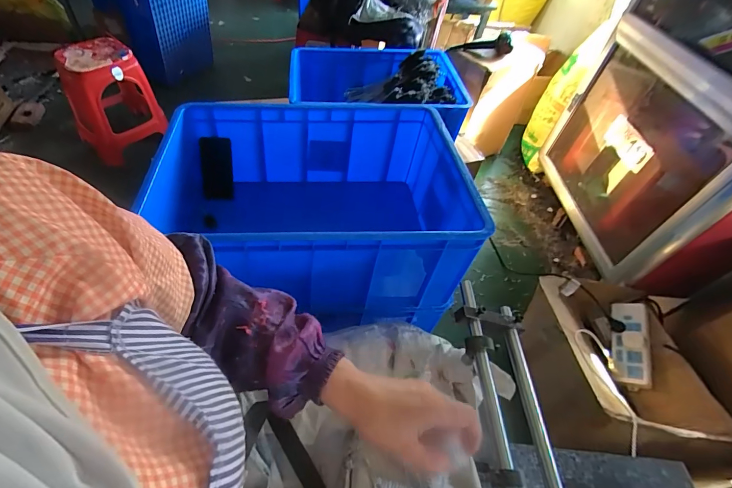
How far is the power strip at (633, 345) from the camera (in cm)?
98.2
